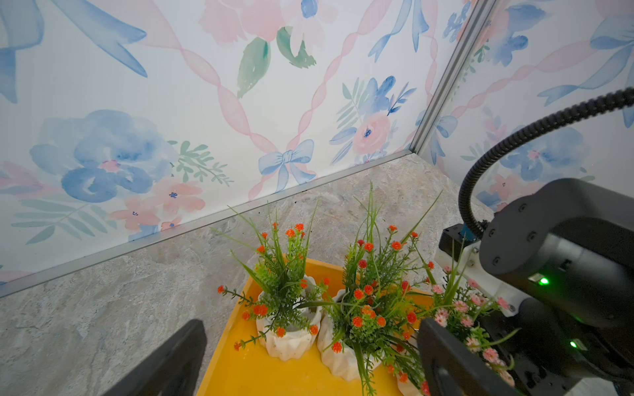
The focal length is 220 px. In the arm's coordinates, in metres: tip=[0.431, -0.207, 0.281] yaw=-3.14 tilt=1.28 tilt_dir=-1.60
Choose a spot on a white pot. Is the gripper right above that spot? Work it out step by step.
White pot: at (289, 347)
Where the gripper would land: below the image
Error right in the image ≈ -0.005 m
Error up in the image ≈ 0.047 m
Image right, in the arm's axes = (cos(yaw), sin(yaw)) = (cos(-3.14), sin(-3.14)) = (-1.000, -0.002)
Image up, in the arm's axes = (-sin(yaw), cos(yaw)) = (0.002, -1.000)
Move = error right × image right + error up × image up = -0.005 × (-1.000, -0.002) + 0.047 × (0.002, -1.000) = (0.005, -0.047) m
Goal = tip + move = (0.431, -0.207) + (0.005, -0.047) = (0.436, -0.254) m
Length of the move = √(0.005² + (-0.047)²) = 0.047 m
Lined up (within 0.02 m)? 0.047 ≥ 0.02, so no
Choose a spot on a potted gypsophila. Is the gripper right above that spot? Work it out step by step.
Potted gypsophila: at (285, 312)
Where the gripper would land: below the image
Error right in the image ≈ -0.013 m
Error up in the image ≈ 0.063 m
Image right, in the arm's axes = (cos(yaw), sin(yaw)) = (cos(-3.14), sin(-3.14)) = (-1.000, -0.002)
Image up, in the arm's axes = (-sin(yaw), cos(yaw)) = (0.002, -1.000)
Move = error right × image right + error up × image up = -0.013 × (-1.000, -0.002) + 0.063 × (0.002, -1.000) = (0.013, -0.063) m
Goal = tip + move = (0.431, -0.207) + (0.013, -0.063) = (0.444, -0.270) m
Length of the move = √(0.013² + (-0.063)²) = 0.064 m
Lined up (within 0.02 m)? 0.064 ≥ 0.02, so no
